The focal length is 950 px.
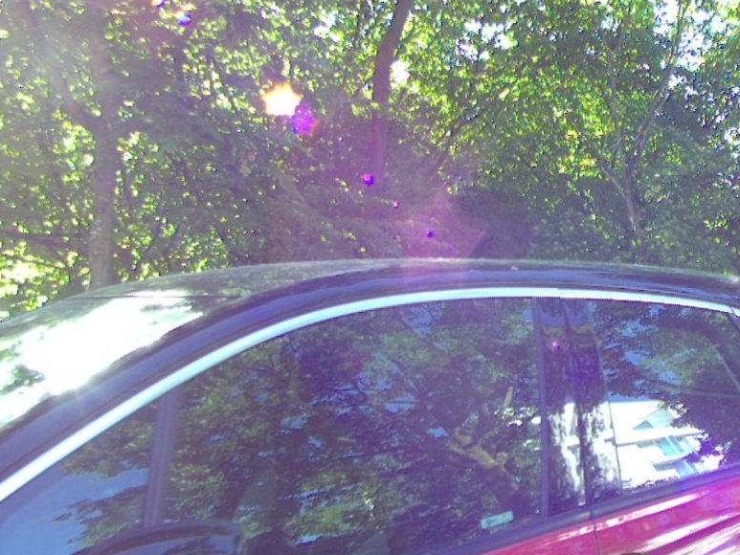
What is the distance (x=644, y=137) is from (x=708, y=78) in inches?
35.7

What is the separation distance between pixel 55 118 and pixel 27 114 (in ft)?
3.96

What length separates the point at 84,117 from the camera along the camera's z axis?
20.0 ft

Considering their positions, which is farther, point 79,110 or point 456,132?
point 456,132

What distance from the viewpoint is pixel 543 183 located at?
12.0 metres

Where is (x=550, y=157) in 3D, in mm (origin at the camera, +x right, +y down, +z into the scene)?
(2287, -1452, 11717)

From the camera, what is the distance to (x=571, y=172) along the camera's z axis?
12.0 m

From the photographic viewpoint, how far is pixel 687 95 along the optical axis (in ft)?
34.3

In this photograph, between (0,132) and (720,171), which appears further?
(0,132)

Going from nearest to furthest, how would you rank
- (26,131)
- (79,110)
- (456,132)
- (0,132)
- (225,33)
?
(225,33) → (79,110) → (26,131) → (0,132) → (456,132)

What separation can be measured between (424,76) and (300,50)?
479cm

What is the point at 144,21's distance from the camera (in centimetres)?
480

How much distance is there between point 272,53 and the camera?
5015mm

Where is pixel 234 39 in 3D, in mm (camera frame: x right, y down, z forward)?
(-639, -1110, 4732)

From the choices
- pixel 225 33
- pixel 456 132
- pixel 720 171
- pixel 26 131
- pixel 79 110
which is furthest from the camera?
pixel 456 132

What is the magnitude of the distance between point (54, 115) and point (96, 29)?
3.77m

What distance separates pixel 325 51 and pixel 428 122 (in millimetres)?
4776

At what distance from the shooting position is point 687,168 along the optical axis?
7.63 m

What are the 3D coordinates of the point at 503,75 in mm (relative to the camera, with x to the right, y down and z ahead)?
(1398, -2030, 9780)

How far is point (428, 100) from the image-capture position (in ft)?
32.8

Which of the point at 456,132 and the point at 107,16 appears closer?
the point at 107,16

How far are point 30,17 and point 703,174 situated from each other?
5.14 meters

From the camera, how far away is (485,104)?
420 inches
